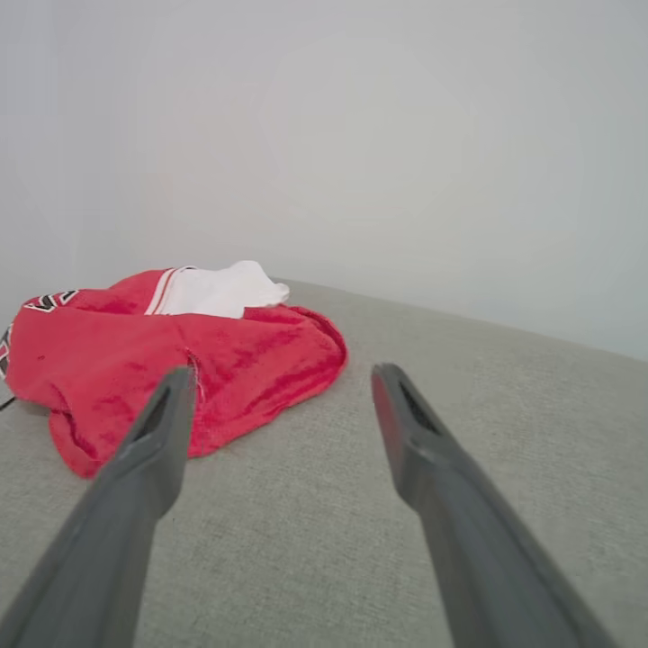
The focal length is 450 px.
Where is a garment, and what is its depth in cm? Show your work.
Location: (90, 352)
Edge pixels: (21, 399), (334, 326)
Apparent size = √((334 - 21)² + (399 - 326)²) = 321 px
True size ≈ 24.2 cm
Distance = focal length × true size / apparent size = 450 × 24.2 / 321 = 33.9 cm
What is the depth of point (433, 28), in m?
0.510
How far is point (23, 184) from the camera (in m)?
0.715
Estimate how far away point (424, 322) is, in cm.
45.2
